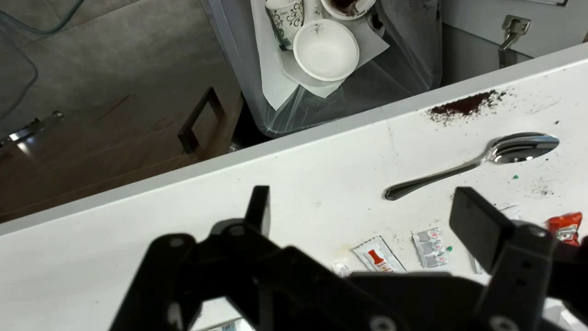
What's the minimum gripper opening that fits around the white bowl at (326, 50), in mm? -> 154 millimeters
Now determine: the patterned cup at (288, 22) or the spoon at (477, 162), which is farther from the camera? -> the patterned cup
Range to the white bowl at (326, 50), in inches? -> 31.7 inches
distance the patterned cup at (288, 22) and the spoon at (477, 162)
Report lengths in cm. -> 55.9 centimeters
